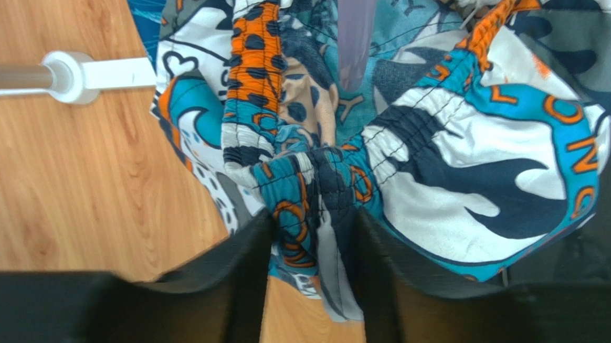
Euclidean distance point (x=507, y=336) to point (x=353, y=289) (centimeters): 10
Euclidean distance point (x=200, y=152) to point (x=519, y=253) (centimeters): 18
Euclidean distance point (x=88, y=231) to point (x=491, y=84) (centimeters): 49
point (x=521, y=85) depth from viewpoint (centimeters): 16
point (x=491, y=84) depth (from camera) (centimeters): 16
